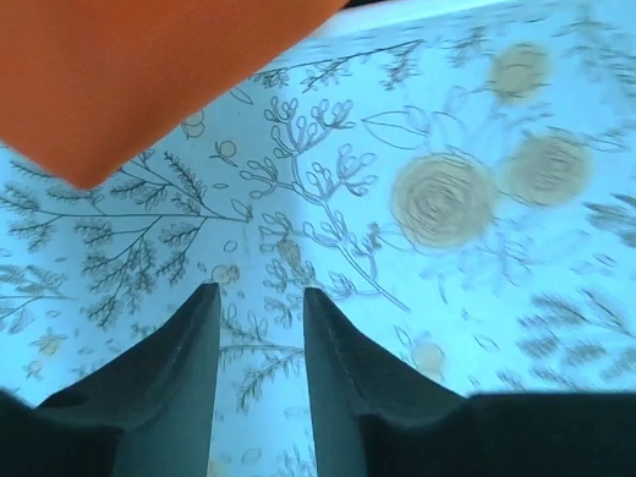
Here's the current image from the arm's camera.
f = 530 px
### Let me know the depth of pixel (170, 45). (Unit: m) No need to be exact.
0.12 m

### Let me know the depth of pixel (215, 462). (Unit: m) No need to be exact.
0.24 m

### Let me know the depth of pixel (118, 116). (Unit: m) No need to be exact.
0.12 m

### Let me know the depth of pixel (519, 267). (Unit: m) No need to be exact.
0.21 m

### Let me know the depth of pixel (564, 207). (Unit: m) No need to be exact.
0.21 m

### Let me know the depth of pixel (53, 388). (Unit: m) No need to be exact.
0.25 m

